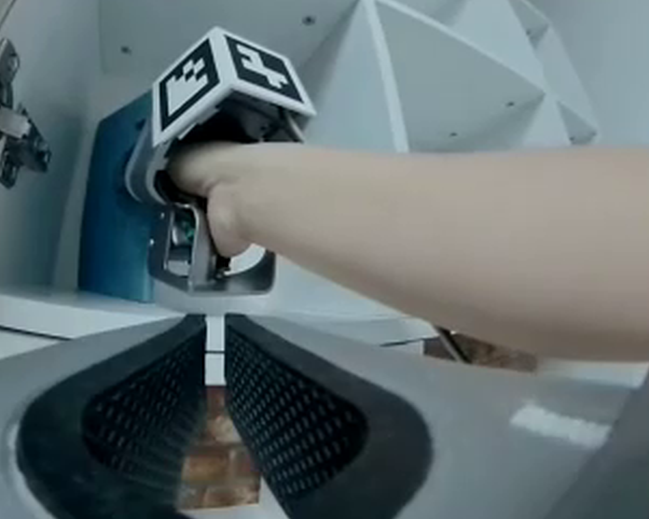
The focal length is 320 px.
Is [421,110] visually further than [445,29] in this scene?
Yes

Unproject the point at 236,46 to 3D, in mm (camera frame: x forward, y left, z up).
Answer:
(166, 50, 131)

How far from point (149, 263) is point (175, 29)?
28.1 centimetres

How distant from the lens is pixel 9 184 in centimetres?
13.1

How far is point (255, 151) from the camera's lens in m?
0.17

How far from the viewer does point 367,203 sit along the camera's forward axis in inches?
5.69

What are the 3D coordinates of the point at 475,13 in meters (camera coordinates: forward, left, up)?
(0.562, -0.355, 0.480)

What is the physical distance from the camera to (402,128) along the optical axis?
0.26 meters

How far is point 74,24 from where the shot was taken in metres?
0.17

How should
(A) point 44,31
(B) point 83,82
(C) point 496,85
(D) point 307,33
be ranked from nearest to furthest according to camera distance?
(A) point 44,31 < (B) point 83,82 < (D) point 307,33 < (C) point 496,85

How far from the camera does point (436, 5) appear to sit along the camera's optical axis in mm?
592

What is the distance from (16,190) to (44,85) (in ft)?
0.26

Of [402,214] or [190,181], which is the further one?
[190,181]

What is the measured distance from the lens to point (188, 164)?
0.18m

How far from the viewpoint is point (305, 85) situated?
37.6 centimetres

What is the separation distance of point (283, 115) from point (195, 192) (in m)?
0.07

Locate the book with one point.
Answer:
(117, 233)
